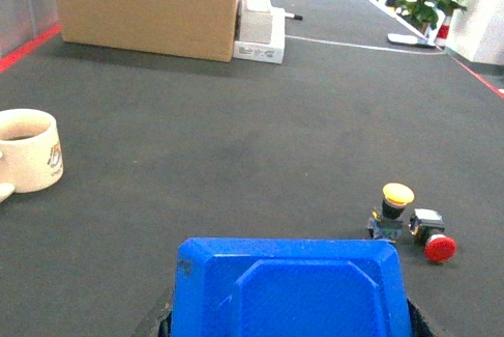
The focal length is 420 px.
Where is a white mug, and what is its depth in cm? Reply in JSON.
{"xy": [18, 152], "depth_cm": 53.8}
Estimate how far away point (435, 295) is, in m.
0.504
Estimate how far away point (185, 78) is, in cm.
101.1
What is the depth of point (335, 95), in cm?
102.4
